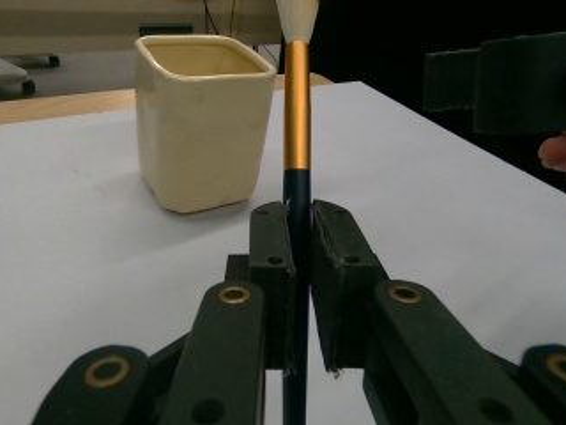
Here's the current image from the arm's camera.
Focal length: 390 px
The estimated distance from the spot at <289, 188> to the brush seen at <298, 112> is 1.9 cm.
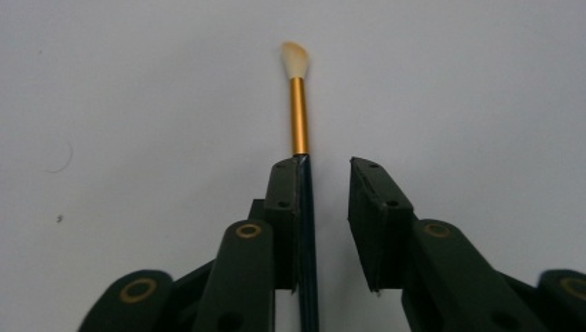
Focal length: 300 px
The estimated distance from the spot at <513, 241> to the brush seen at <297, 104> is 10.1 cm.
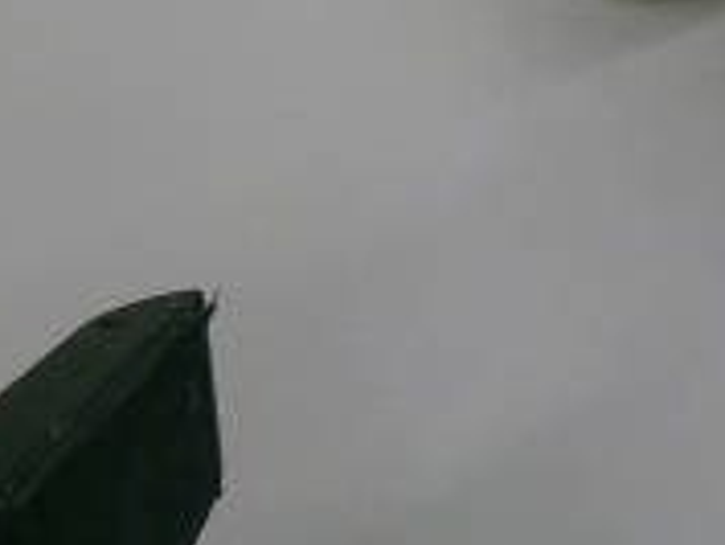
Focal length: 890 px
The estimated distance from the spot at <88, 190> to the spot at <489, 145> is 10.5 cm.
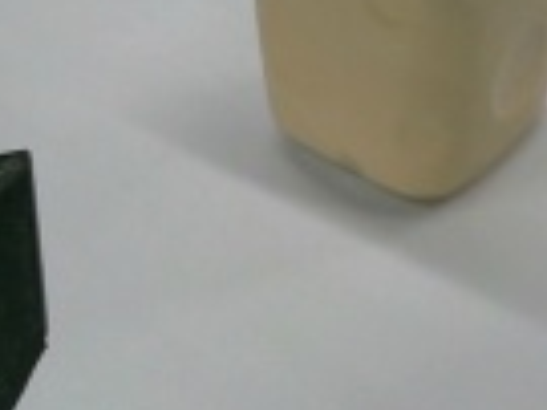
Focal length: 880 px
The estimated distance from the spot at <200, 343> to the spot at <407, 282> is 6.4 cm.
